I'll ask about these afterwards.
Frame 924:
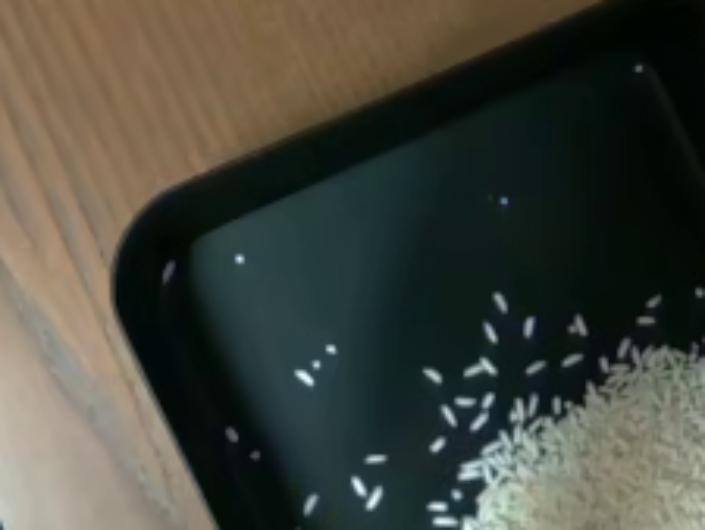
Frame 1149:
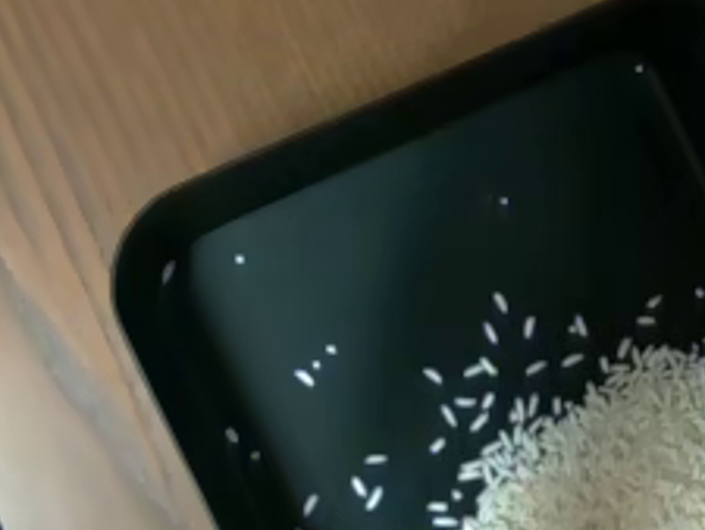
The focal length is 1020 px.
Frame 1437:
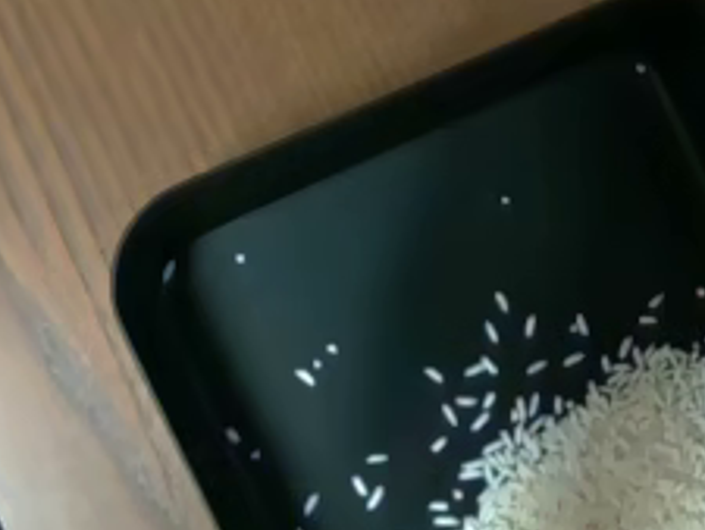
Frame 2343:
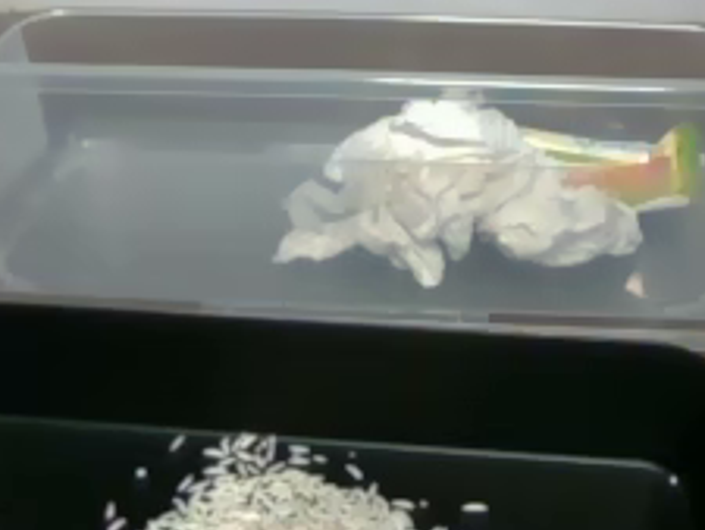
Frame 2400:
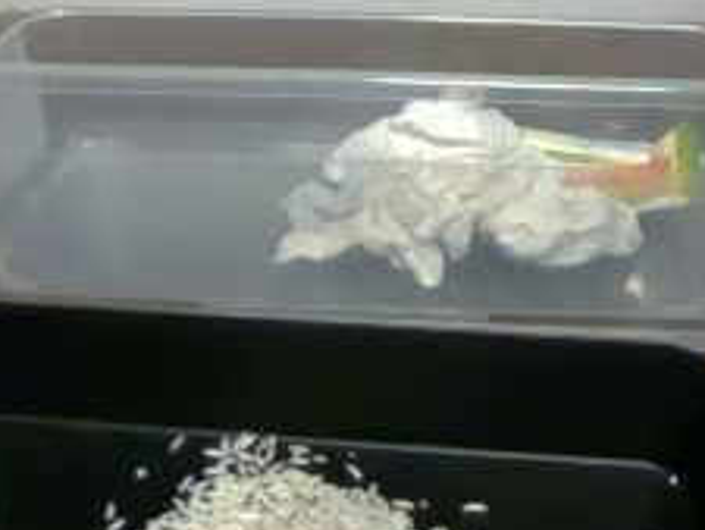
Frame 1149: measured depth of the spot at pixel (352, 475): 290mm
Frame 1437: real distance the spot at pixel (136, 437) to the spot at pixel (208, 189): 69mm
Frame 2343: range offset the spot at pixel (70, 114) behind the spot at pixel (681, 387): 45mm
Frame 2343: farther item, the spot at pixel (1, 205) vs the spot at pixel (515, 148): the spot at pixel (1, 205)
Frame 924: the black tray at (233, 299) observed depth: 289mm
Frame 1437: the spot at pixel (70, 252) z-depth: 283mm
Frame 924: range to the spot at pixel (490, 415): 296mm
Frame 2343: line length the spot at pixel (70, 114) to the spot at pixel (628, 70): 222mm
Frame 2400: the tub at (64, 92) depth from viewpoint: 332mm
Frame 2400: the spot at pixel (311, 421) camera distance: 330mm
